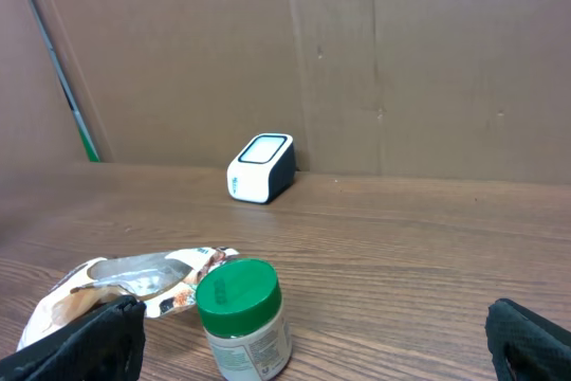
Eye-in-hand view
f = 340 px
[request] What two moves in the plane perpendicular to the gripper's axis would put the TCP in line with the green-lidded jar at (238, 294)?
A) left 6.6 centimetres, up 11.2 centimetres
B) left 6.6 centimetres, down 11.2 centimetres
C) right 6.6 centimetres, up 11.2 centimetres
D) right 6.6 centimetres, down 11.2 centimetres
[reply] B
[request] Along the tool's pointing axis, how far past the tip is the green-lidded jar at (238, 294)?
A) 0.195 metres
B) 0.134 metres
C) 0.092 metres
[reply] B
